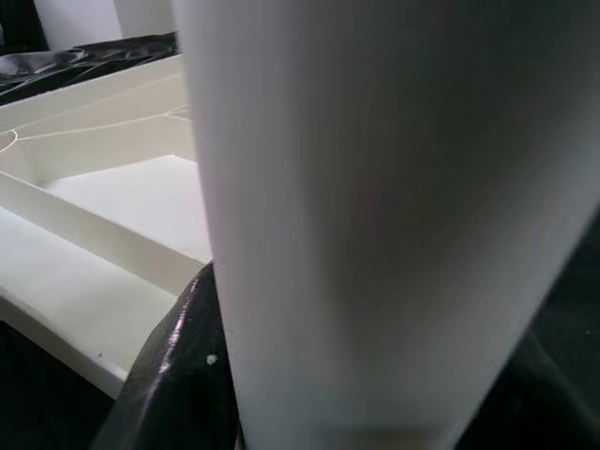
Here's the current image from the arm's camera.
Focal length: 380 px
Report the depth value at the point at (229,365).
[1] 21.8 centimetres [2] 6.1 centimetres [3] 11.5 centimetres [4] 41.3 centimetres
[2]
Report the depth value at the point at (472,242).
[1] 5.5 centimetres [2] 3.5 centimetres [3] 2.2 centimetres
[1]
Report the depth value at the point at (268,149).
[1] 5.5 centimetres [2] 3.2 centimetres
[1]
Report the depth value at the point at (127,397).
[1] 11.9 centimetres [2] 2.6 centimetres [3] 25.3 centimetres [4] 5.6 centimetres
[4]
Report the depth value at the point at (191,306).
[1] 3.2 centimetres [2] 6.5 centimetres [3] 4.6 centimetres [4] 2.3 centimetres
[2]
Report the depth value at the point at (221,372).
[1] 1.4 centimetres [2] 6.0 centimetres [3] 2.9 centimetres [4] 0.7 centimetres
[2]
